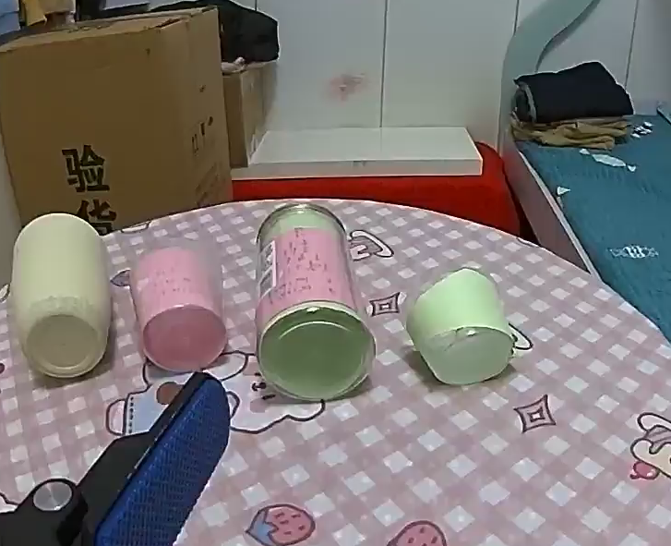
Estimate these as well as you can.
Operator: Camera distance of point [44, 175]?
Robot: 1125 millimetres
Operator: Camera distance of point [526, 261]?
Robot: 457 millimetres
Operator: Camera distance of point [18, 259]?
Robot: 366 millimetres
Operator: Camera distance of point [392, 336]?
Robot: 387 millimetres
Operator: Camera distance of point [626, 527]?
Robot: 236 millimetres
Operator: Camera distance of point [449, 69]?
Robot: 1655 millimetres
